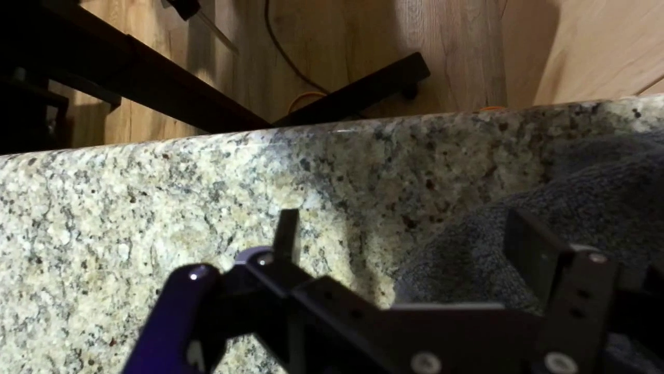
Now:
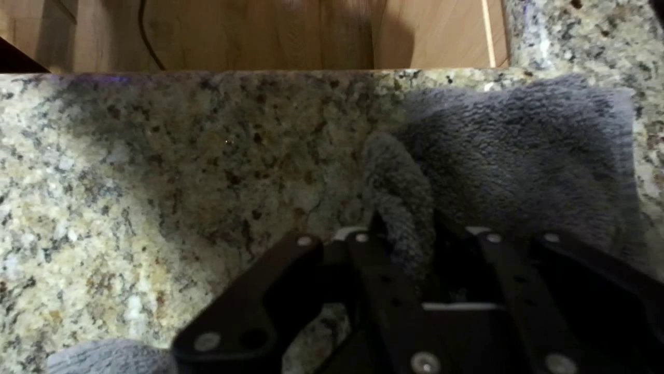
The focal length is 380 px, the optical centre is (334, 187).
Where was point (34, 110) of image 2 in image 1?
[246, 166]
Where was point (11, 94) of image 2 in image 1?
[229, 154]
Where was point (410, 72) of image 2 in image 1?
[587, 107]
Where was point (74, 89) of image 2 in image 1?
[273, 146]
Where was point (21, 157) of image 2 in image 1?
[240, 204]
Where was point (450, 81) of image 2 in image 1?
[638, 115]
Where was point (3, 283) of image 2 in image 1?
hidden
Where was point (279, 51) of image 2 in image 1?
[397, 29]
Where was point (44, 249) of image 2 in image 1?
hidden
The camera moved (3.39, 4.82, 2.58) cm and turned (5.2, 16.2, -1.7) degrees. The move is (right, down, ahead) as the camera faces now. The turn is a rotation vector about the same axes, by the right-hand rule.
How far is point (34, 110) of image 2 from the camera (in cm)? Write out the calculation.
In image 1: (246, 166)
Lens distortion: small
Without the rotation = (246, 166) rotated by (-5.2, -16.2, 1.7) degrees = (122, 196)
Parallax in x = 122 − 34 = 88 px
Pixels from centre = 122 − 334 = -212 px
Depth = (focal length × move right − pixels from centre × move ahead) ÷ parallax = (380 × 3.39 − (-212) × 2.58) ÷ 88 = (1288.2 − (-546.96)) ÷ 88 = 1835.16 ÷ 88 = 20.9 cm
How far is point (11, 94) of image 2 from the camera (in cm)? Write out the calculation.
In image 1: (229, 154)
Lens distortion: small
Without the rotation = (229, 154) rotated by (-5.2, -16.2, 1.7) degrees = (101, 182)
Parallax in x = 101 − 11 = 90 px
Pixels from centre = 101 − 334 = -233 px
Depth = (focal length × move right − pixels from centre × move ahead) ÷ parallax = (380 × 3.39 − (-233) × 2.58) ÷ 90 = (1288.2 − (-601.14)) ÷ 90 = 1889.34 ÷ 90 = 21.0 cm
